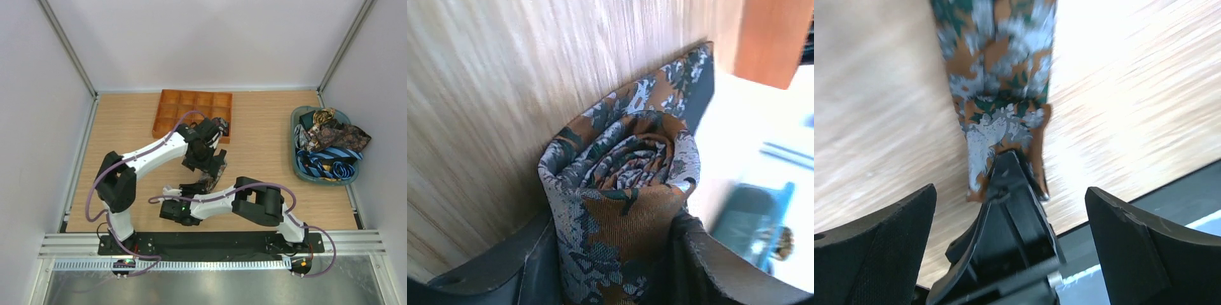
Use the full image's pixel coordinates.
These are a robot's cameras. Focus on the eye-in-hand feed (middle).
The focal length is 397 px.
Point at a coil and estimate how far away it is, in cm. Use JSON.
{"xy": [622, 156], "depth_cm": 14.5}
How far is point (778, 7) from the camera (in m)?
0.278
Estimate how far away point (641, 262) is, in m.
0.110
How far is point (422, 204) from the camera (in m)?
0.096
